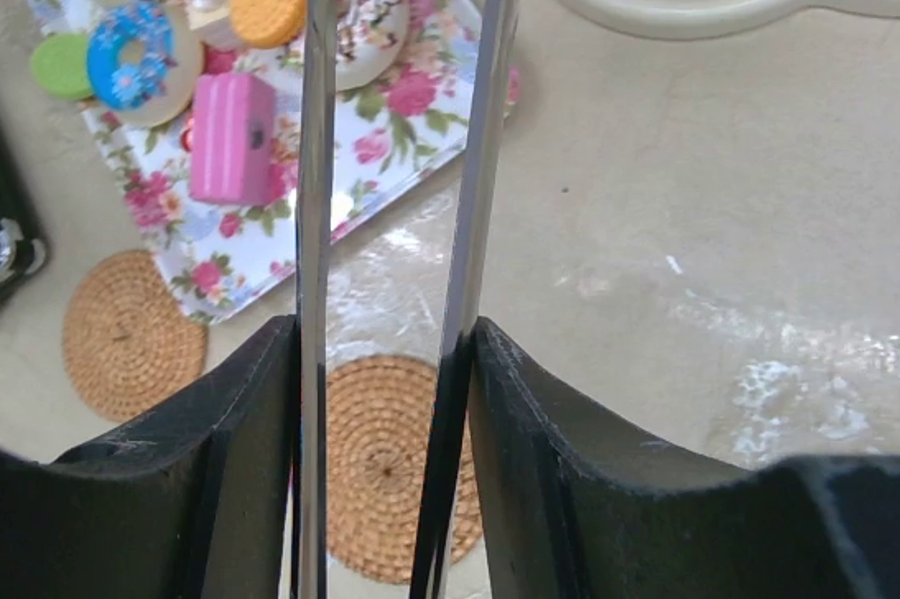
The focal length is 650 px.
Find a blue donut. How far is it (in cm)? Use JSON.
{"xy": [122, 86], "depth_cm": 34.1}
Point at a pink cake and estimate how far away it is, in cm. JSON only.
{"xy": [232, 102], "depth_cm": 32.7}
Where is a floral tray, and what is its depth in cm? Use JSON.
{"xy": [221, 255], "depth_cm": 35.5}
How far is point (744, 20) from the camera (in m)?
0.272
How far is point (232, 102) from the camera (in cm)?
32.7
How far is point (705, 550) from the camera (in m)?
0.031
